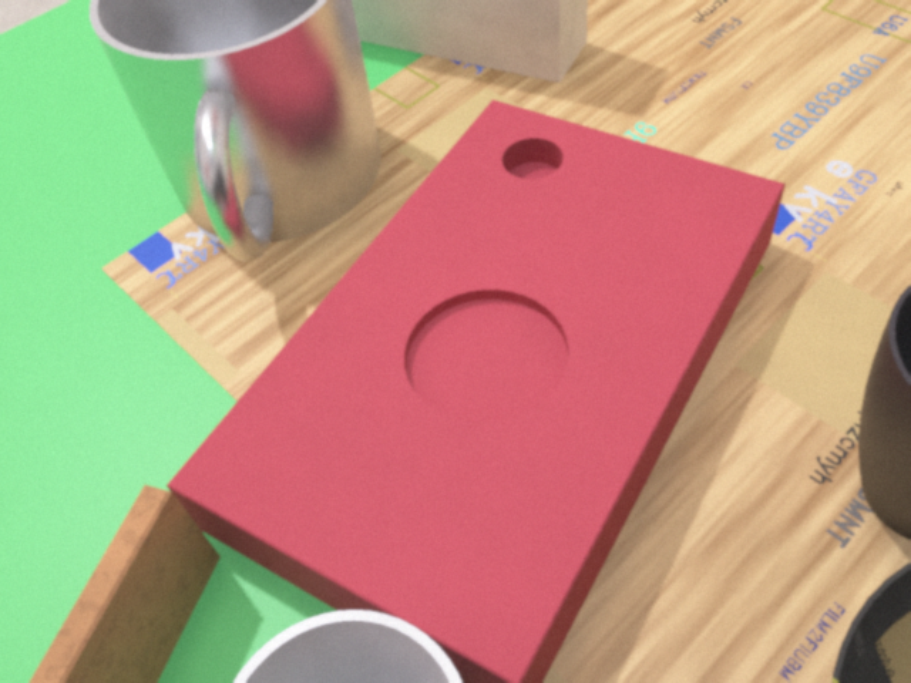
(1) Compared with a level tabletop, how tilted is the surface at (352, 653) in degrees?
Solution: 86 deg
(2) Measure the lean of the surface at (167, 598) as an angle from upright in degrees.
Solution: 0 deg
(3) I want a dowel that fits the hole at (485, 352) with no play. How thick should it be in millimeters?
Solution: 45 mm
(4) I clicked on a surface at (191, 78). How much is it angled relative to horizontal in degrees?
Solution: 90 deg
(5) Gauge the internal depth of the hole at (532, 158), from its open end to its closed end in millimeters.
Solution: 11 mm
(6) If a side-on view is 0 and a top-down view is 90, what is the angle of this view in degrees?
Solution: 52 deg
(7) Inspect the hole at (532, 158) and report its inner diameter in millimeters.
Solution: 20 mm
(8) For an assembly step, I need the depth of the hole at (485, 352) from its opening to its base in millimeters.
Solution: 4 mm
